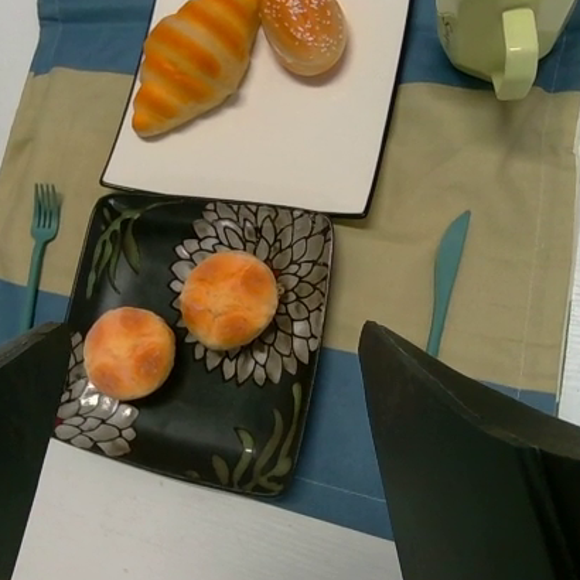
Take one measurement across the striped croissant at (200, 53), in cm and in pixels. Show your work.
True span ≈ 7.3 cm
Edges: (172, 14), (230, 95)
Span in pixels = sqrt((230 - 172)^2 + (95 - 14)^2) = 100 px
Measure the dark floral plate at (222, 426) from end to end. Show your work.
True span ≈ 19.2 cm
Edges: (166, 474), (218, 203)
Span in pixels = sqrt((218 - 166)^2 + (474 - 203)^2) = 276 px
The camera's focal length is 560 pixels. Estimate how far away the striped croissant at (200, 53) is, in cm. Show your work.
Distance = focal length * true span / span in pixels = 560 * 7.3 / 100 = 40.9 cm
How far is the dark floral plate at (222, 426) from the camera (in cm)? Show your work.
Distance = focal length * true span / span in pixels = 560 * 19.2 / 276 = 39.0 cm
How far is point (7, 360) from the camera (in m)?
0.112
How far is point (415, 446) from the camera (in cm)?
10.8
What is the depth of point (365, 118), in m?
0.389
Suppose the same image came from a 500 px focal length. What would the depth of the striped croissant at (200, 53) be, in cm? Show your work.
Distance = focal length * true span / span in pixels = 500 * 7.3 / 100 = 36.5 cm
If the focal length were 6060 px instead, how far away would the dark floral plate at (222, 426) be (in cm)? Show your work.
Distance = focal length * true span / span in pixels = 6060 * 19.2 / 276 = 421.6 cm
